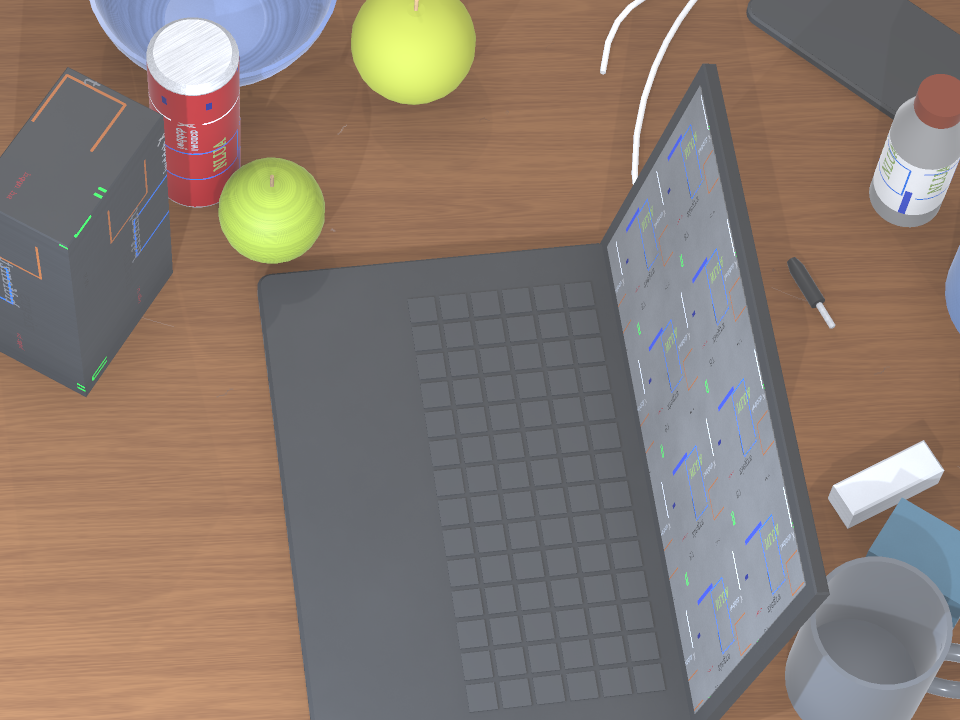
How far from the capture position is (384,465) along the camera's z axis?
1675mm

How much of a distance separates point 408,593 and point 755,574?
8.68 inches

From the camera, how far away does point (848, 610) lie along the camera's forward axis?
1647mm

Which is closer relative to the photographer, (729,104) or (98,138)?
(98,138)

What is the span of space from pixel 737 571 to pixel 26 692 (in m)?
0.402

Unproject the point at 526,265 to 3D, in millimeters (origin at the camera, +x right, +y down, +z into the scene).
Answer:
(28, -57, 1743)

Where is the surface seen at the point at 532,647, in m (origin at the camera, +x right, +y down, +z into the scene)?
(0.030, 0.162, 1.628)

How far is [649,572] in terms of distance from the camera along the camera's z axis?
1.655 meters

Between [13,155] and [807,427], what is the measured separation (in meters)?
0.496

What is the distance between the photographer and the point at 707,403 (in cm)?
158.6

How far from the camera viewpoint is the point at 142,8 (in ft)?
5.955

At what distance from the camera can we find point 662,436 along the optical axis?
65.10 inches

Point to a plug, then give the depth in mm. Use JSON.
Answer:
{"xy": [809, 288], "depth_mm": 1751}

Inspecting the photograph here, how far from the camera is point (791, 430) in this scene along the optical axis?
1490mm

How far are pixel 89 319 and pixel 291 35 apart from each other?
0.272 metres

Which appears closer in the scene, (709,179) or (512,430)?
(709,179)

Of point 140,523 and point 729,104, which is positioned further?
point 729,104

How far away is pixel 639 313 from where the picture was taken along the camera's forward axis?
168.9cm

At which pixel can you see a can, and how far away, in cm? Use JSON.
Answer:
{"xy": [196, 106], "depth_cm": 165.5}
